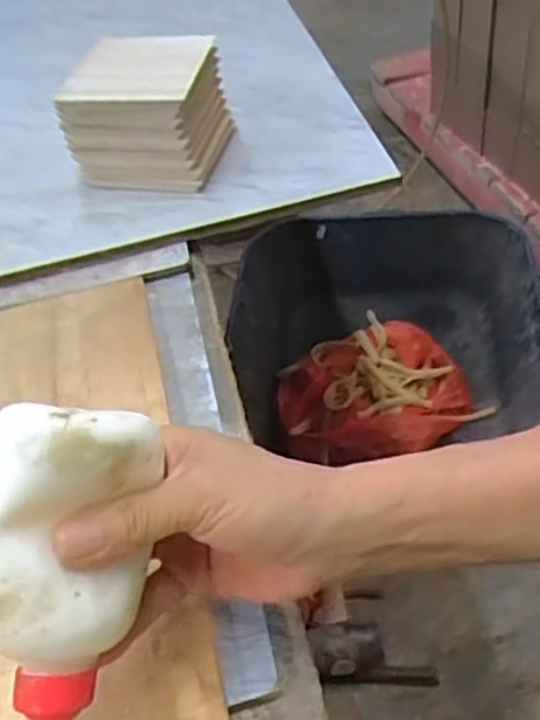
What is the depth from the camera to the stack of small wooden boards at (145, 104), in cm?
57.8
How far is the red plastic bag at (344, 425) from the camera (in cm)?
128.1
